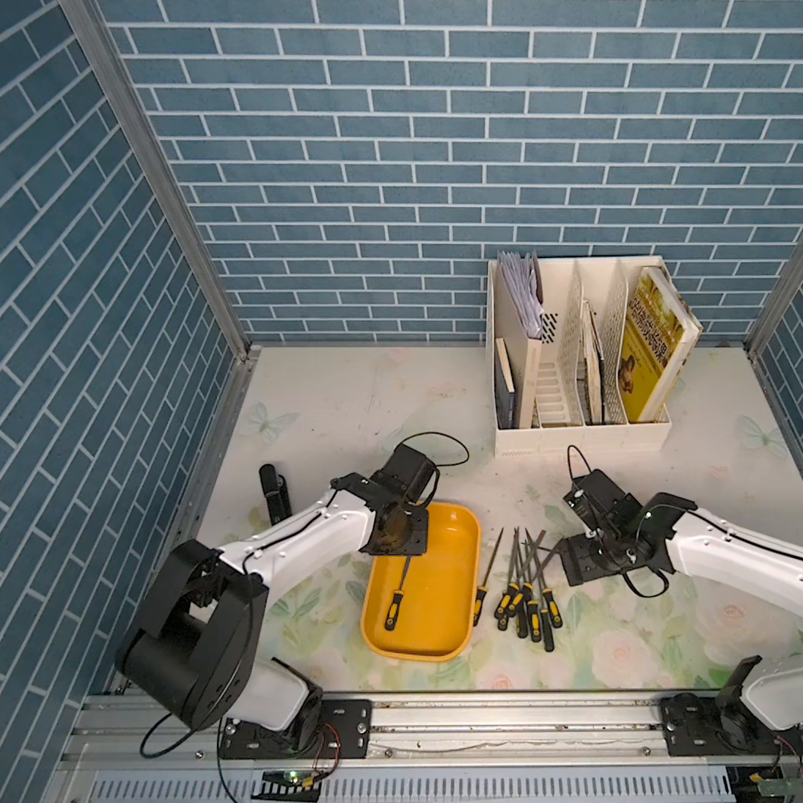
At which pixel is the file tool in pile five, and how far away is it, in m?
(545, 625), 0.837 m
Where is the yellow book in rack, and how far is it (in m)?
(661, 334), 0.941 m
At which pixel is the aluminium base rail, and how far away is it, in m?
(545, 749), 0.742 m
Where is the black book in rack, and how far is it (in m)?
(507, 402), 0.933 m
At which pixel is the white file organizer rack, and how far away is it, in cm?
(584, 361), 93.4 cm
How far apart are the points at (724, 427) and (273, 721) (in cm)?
93.0
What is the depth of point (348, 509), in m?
0.601
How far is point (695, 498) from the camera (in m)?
0.992
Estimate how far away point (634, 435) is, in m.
1.014
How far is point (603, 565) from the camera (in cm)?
74.6
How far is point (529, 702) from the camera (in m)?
0.787
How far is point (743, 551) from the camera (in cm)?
53.6
